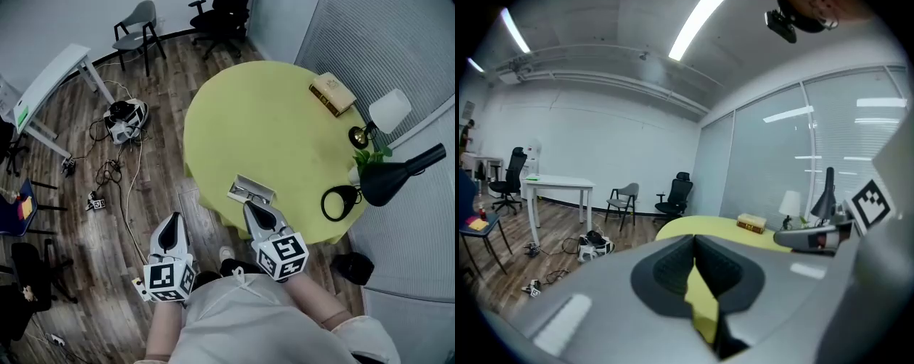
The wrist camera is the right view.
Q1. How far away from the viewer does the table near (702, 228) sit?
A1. 74 centimeters

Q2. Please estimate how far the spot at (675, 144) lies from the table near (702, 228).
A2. 226 centimeters

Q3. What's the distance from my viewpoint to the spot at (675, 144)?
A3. 259 centimeters

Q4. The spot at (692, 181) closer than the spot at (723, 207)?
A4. no

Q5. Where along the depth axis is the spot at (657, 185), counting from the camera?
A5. 250 centimeters

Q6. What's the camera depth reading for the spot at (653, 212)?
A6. 252 centimeters

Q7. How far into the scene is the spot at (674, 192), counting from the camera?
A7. 243 centimeters

